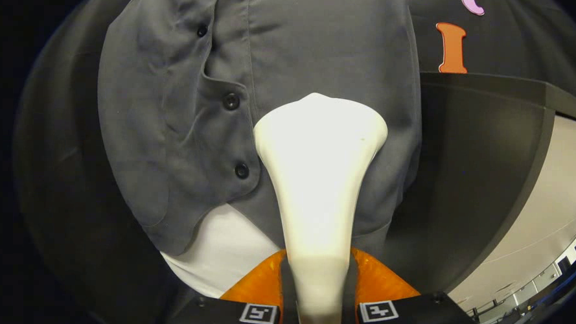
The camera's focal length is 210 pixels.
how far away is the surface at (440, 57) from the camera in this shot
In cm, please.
64.0 centimeters from the camera.

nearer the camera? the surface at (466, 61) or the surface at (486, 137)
The surface at (486, 137) sits closer.

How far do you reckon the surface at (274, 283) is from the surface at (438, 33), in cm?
Just about 112.8 centimeters.

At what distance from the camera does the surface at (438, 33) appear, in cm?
57.7 centimeters from the camera.

